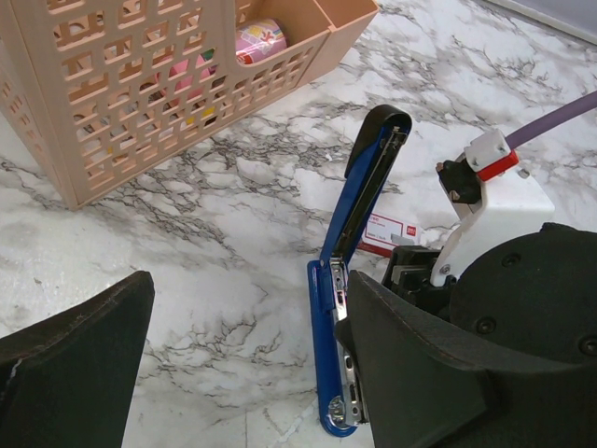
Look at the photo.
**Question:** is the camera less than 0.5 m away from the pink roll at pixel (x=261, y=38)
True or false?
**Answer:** true

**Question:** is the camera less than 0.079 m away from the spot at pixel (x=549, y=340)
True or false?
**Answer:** false

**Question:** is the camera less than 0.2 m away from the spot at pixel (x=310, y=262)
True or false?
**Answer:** false

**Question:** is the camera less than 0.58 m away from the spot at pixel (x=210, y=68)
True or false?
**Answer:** true

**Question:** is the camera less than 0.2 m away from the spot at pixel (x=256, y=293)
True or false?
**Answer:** false

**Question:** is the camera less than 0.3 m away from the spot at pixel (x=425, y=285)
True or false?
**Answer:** true

